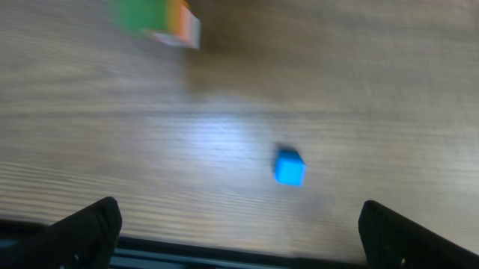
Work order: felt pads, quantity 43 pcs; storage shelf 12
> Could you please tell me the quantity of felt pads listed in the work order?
43 pcs
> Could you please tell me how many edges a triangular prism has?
Nine edges
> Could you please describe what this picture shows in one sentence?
A wrist-camera view looks down at a wood-grained surface holding a small blue cube and, near the top edge, a partly visible object with green, orange and white parts, while two dark gripper fingers show at the lower corners.
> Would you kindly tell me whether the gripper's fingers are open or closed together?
Open
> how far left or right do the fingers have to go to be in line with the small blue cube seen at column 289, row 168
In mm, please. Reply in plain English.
From here, 44 mm to the right.
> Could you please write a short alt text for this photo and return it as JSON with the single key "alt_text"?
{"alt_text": "Blurry view from above of a small blue cube and a multicoloured object on a wooden surface, with dark gripper fingers at the lower corners."}
